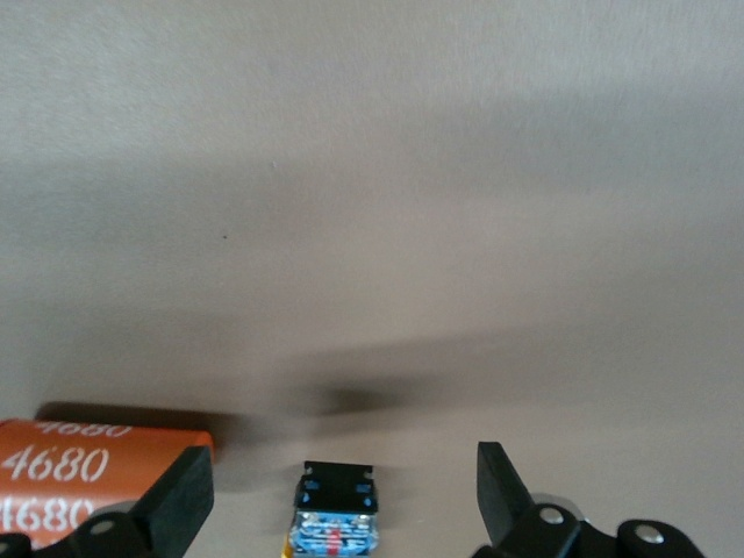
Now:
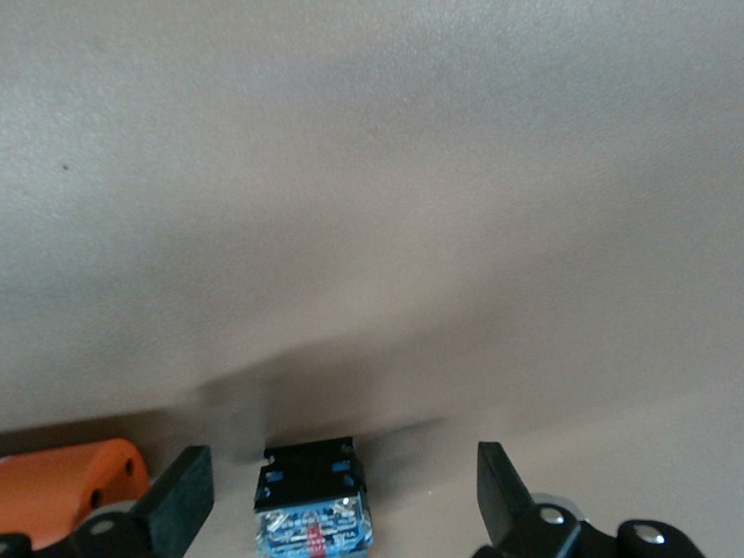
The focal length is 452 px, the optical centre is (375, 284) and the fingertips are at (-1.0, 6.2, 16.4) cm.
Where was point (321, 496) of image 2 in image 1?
[346, 509]
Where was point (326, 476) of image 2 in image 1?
[350, 494]
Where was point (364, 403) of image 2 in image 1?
[386, 441]
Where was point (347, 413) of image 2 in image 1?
[373, 447]
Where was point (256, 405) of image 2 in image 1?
[308, 426]
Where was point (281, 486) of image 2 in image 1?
[316, 494]
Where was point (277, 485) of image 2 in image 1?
[313, 492]
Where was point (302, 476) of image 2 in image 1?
[333, 489]
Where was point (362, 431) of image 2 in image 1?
[381, 463]
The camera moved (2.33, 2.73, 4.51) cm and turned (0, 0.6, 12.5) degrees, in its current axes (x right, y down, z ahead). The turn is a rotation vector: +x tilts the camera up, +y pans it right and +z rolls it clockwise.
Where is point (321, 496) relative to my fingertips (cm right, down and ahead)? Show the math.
In image 1: (346, 509)
Lens distortion: small
Corrected for the turn = (346, 509) rotated by (0, -0.6, -12.5) degrees = (391, 510)
Disparity in x = 391 - 321 = 70 px
Pixels from centre = 391 - 375 = 16 px
Depth = (focal length * move right - pixels from centre * move ahead) / disparity = (452 * 2.33 - 16 * 4.51) / 70 = (1053.16 - 72.16) / 70 = 981 / 70 = 14.0 cm
Right of the camera = (x - centre x) * depth / focal length = (321 - 375) * 14.0 / 452 = -1.7 cm
Down from the camera = (y - centre y) * depth / focal length = (496 - 284) * 14.0 / 452 = 6.6 cm
From the fingertips = (right, down, depth) - fingertips = (-1.7, 6.6, 14.0) - (-1.0, 6.2, 16.4) = (-0.7, 0.4, -2.4) cm
Is that point where the fingertips would close? yes
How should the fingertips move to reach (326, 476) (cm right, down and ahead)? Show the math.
In image 1: (350, 494)
Lens distortion: small
Corrected for the turn = (350, 494) rotated by (0, -0.6, -12.5) degrees = (391, 495)
Disparity in x = 391 - 326 = 65 px
Pixels from centre = 391 - 375 = 16 px
Depth = (focal length * move right - pixels from centre * move ahead) / disparity = (452 * 2.33 - 16 * 4.51) / 65 = (1053.16 - 72.16) / 65 = 981 / 65 = 15.1 cm
Right of the camera = (x - centre x) * depth / focal length = (326 - 375) * 15.1 / 452 = -1.6 cm
Down from the camera = (y - centre y) * depth / focal length = (476 - 284) * 15.1 / 452 = 6.4 cm
From the fingertips = (right, down, depth) - fingertips = (-1.6, 6.4, 15.1) - (-1.0, 6.2, 16.4) = (-0.6, 0.2, -1.3) cm
Is that point where the fingertips would close? yes
